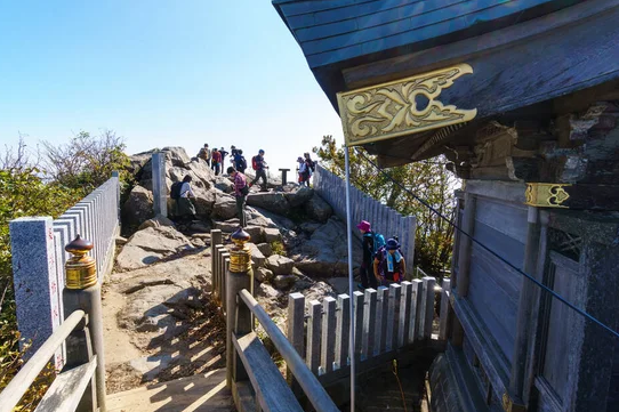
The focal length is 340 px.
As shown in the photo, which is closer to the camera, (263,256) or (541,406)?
(541,406)

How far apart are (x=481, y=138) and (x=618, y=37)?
1.61m

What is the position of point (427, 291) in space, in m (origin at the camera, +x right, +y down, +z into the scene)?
(1.70, 1.24, 4.91)

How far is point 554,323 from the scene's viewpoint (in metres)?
2.09

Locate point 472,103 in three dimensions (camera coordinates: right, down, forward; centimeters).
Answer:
(78, -49, 166)

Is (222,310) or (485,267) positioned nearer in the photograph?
(485,267)

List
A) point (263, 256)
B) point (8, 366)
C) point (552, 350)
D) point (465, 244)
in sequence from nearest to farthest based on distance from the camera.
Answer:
point (552, 350) → point (8, 366) → point (465, 244) → point (263, 256)

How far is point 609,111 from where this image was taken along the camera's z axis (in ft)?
5.53

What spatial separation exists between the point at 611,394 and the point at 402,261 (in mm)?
3855

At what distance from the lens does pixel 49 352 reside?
176cm

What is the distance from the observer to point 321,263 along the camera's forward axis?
8759 millimetres

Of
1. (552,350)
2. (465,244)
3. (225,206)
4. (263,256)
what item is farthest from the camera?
(225,206)

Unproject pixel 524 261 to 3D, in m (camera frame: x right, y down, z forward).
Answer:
(1.42, 0.37, 2.27)

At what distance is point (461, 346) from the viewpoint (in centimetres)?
425

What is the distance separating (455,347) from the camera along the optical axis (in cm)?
429

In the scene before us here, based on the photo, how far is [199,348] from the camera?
4794 mm

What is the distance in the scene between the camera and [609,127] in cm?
172

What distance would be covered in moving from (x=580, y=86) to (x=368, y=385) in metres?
4.13

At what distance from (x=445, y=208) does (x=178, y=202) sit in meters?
8.74

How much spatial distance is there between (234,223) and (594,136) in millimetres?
9608

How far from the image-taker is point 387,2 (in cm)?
188

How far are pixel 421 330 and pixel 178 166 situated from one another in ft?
39.8

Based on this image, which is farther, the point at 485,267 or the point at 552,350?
the point at 485,267
